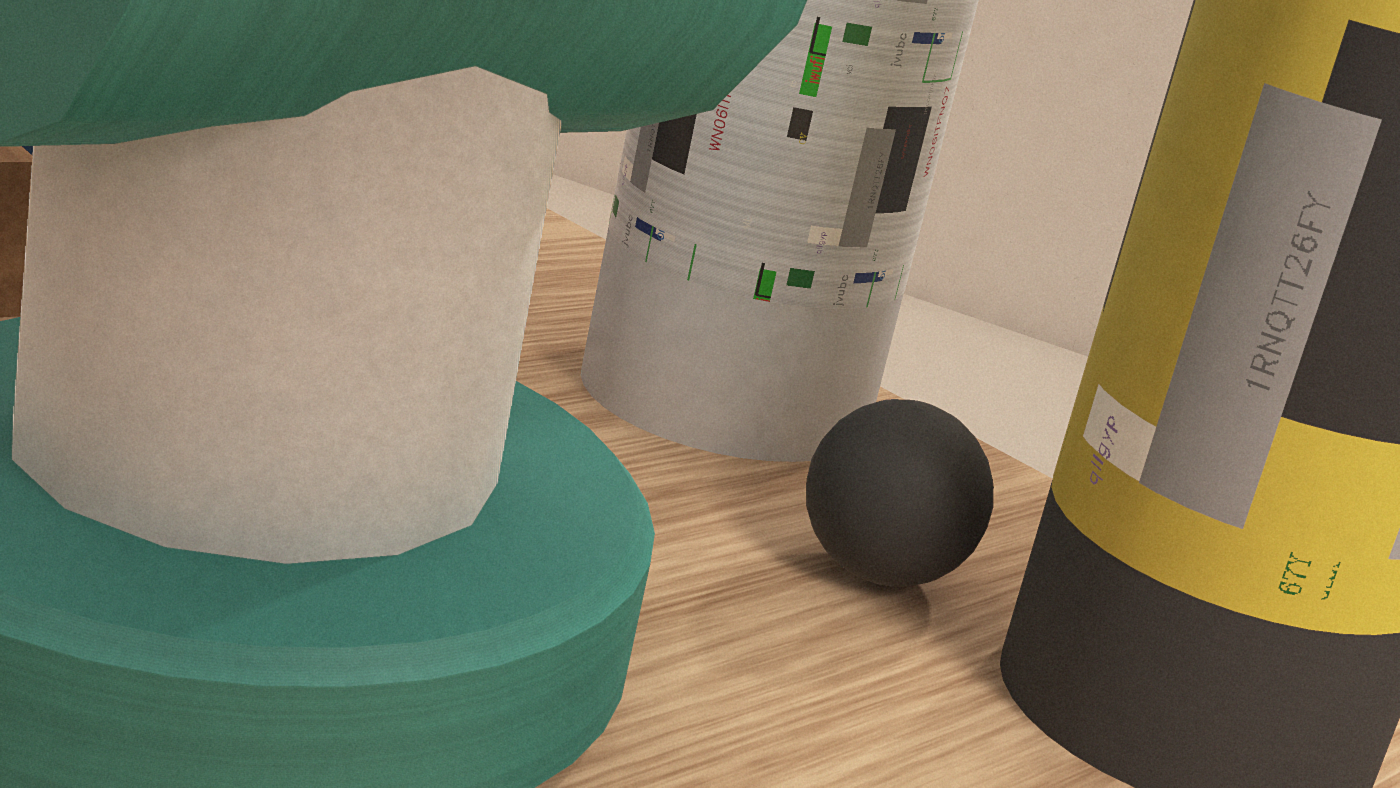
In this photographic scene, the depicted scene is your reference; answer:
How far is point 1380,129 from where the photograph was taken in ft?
0.994

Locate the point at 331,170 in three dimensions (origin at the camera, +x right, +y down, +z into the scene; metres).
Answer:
(-0.052, -0.032, 0.269)

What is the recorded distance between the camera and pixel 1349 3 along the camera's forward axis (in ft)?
0.988

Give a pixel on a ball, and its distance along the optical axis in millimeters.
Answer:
(899,492), 384 millimeters

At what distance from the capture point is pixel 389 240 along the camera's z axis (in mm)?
277

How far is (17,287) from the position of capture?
1.458 ft

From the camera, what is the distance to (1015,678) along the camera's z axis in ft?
1.220

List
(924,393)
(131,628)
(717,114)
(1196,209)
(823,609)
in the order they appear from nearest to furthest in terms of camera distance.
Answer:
(131,628)
(1196,209)
(823,609)
(717,114)
(924,393)

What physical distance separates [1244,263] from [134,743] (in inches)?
7.58

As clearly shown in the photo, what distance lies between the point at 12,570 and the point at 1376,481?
0.721 ft

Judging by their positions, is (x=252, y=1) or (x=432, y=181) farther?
(x=432, y=181)

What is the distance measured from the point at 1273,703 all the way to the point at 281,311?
0.187 metres

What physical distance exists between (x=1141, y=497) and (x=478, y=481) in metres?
0.118

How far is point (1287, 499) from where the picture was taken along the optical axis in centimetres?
32.5

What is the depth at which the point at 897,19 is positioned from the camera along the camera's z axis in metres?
0.421

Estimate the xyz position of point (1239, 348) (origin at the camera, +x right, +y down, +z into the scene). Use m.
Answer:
(0.091, -0.008, 0.322)

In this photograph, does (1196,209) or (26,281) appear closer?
(26,281)

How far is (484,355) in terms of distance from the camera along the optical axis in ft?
0.989
